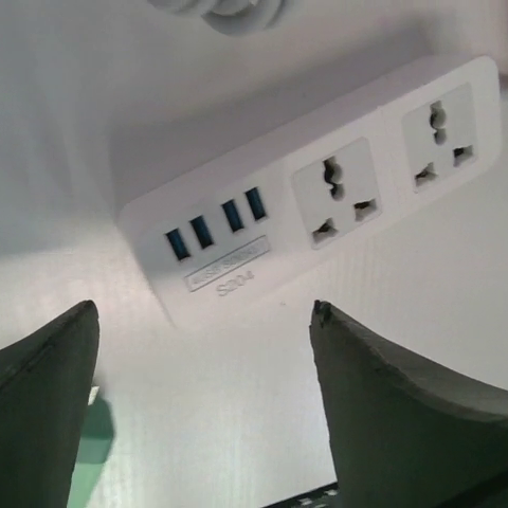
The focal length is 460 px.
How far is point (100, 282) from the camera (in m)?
0.18
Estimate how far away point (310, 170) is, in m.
0.16
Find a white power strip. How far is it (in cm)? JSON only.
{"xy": [279, 205], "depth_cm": 16.4}
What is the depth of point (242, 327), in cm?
21.7
